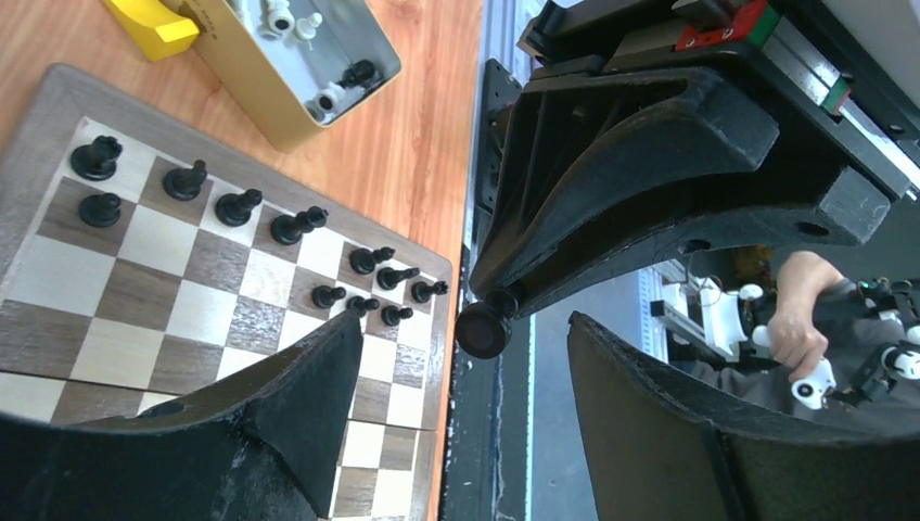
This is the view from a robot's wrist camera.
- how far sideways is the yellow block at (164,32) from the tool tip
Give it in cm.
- left: 17.1cm
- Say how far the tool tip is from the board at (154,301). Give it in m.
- around 0.179m
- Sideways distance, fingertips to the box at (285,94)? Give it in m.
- left: 0.114m
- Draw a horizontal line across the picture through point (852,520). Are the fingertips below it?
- no
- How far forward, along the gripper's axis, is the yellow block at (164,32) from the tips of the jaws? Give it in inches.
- around 7.3in
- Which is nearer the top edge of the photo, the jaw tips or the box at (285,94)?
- the box at (285,94)
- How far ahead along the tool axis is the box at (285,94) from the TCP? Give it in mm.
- around 186mm
